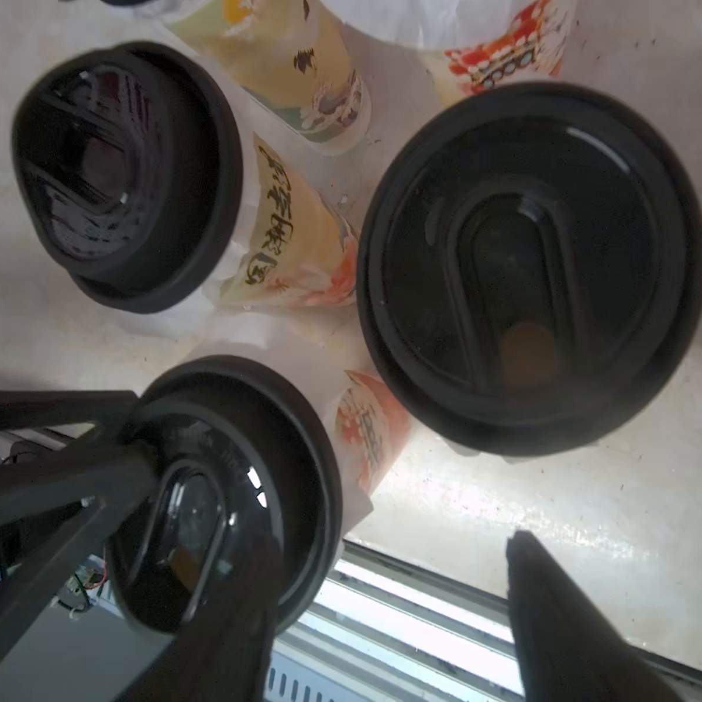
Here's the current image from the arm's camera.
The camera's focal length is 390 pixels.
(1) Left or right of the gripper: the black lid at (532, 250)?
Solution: Right
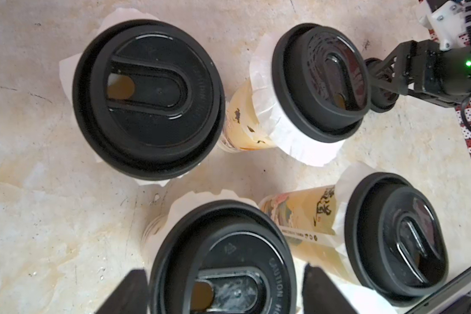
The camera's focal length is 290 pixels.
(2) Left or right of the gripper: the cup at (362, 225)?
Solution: Right
